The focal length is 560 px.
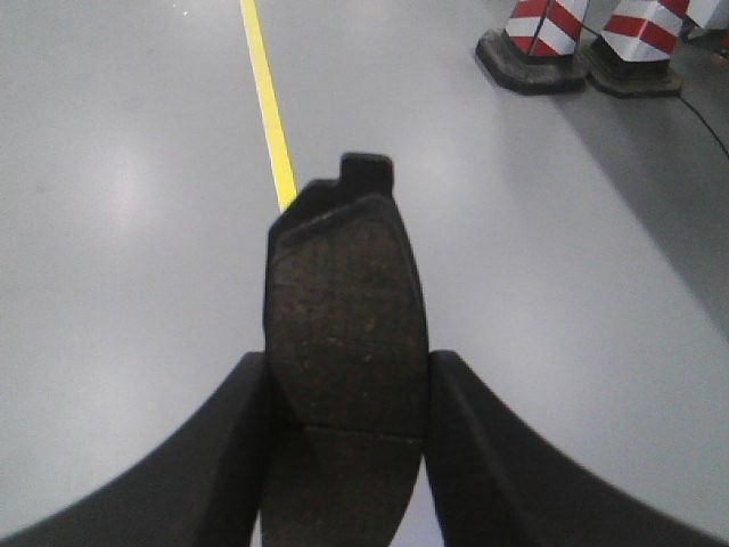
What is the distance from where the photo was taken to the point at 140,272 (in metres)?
1.334

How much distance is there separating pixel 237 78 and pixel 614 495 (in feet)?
6.444

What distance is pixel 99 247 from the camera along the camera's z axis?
137.4 centimetres

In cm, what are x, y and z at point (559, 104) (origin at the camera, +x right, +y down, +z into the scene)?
(75.6, -52.4, 202.4)

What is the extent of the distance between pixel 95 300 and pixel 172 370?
0.264 m

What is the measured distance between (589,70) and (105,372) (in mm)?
1949

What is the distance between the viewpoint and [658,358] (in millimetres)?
1354

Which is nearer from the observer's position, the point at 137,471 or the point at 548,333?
the point at 137,471

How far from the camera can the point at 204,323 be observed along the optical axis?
1.259 metres

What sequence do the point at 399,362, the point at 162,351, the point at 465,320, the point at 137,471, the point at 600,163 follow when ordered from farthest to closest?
the point at 600,163 > the point at 465,320 > the point at 162,351 > the point at 399,362 > the point at 137,471

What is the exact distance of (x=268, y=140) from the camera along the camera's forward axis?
1.703 metres

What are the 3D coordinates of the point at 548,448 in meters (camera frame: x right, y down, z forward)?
(0.034, 0.034, 0.097)

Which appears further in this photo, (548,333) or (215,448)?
(548,333)

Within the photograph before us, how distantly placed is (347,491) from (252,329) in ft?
3.814

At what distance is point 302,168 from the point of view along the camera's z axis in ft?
5.386

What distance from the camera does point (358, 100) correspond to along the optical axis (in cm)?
189.3

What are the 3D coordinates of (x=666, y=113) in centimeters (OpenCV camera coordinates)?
(116.4, -50.3, 207.2)

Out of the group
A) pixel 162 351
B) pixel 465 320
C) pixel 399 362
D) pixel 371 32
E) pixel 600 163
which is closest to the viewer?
pixel 399 362

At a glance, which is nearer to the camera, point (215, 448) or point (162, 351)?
point (215, 448)

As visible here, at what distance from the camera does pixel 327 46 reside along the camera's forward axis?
6.883 feet

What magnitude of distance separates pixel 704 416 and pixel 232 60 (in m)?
1.728

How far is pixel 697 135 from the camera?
200.3 cm

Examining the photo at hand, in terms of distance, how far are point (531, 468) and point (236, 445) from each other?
0.164ft
